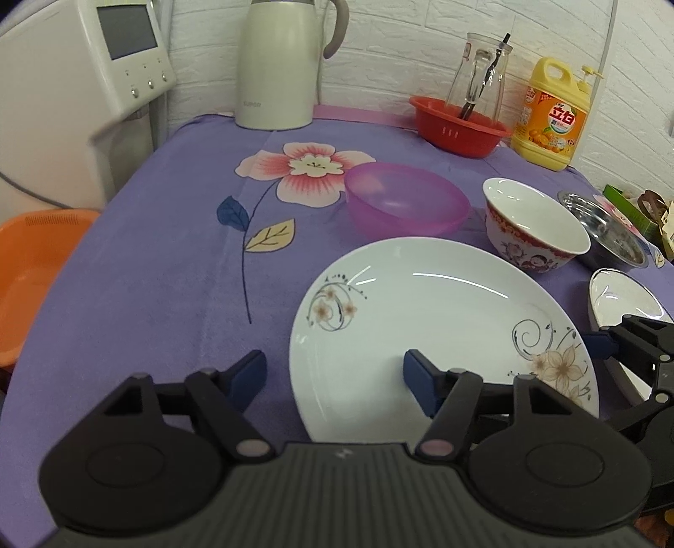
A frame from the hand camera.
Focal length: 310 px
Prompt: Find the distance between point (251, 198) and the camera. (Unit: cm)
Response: It's 27.7 centimetres away.

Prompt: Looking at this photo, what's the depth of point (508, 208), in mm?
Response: It's roughly 274 millimetres from the lens.

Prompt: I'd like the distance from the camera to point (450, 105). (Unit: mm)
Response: 440 millimetres.

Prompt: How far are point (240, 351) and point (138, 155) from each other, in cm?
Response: It comes to 52.2 centimetres.

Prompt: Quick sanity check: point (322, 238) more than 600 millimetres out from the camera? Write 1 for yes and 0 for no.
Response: 0

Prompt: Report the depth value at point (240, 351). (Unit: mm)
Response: The depth is 165 millimetres.

